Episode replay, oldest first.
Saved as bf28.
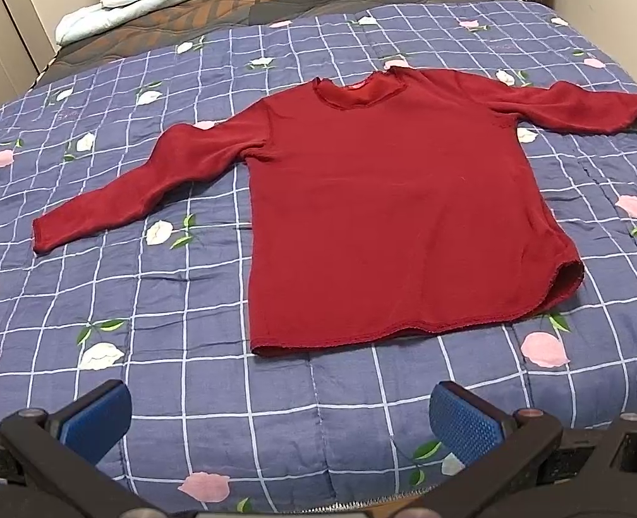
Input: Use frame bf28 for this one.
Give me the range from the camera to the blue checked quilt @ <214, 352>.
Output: 0.491 metres.
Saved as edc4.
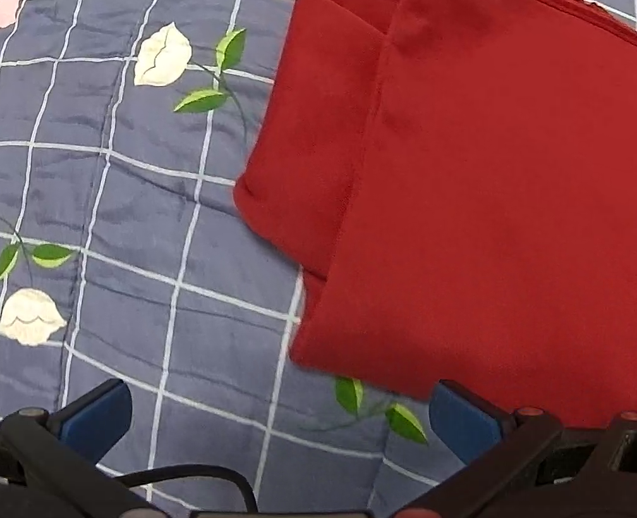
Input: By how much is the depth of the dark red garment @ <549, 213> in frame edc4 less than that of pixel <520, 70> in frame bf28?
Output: 0.542 metres.
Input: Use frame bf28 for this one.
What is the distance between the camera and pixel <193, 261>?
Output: 0.580 metres.
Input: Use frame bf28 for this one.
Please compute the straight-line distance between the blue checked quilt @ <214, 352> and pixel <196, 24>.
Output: 1.108 metres.
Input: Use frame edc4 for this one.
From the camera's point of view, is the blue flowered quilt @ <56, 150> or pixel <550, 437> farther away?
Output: The blue flowered quilt @ <56, 150>.
